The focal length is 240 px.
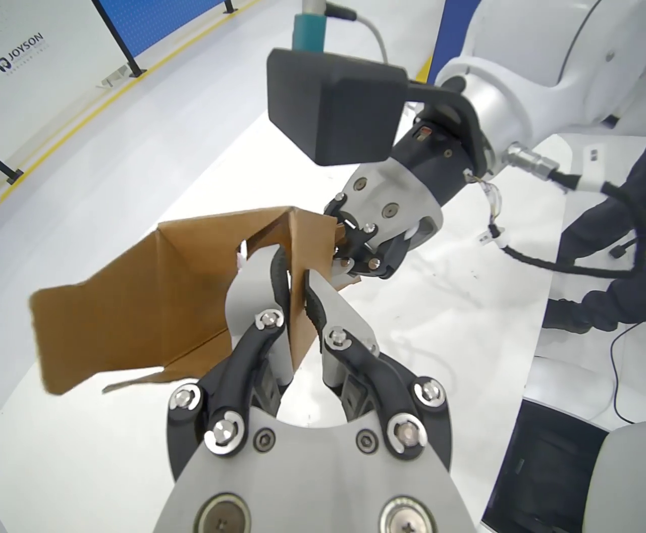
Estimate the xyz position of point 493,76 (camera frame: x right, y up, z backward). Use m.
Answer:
(0.100, 0.109, -0.124)

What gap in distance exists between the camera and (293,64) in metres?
0.086

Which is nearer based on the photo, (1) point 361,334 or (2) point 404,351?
(1) point 361,334

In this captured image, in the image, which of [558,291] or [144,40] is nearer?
[558,291]

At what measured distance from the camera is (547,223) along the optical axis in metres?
0.346

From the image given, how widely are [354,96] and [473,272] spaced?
1.091ft

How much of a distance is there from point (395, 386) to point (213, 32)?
11.633ft

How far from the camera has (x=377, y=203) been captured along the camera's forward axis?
169 mm

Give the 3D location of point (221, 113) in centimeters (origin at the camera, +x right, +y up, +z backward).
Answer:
(-65.3, 111.9, -166.1)

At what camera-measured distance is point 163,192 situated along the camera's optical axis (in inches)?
54.24

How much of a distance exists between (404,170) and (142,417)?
0.398m

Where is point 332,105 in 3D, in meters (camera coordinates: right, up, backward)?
(0.006, 0.052, -0.073)

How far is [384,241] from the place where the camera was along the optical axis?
0.542 ft

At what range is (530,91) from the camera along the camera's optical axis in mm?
121

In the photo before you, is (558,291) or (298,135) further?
(558,291)

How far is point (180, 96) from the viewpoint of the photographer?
5.950 ft

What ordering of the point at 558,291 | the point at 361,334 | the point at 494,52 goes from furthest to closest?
the point at 558,291, the point at 494,52, the point at 361,334

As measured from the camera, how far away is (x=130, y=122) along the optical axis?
1726mm

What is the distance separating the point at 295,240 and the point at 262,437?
8.4cm

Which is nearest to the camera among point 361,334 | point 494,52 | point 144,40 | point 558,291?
point 361,334

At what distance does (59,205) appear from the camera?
1417 mm

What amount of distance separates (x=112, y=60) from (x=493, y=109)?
3007mm

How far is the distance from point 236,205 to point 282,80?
1.153 feet
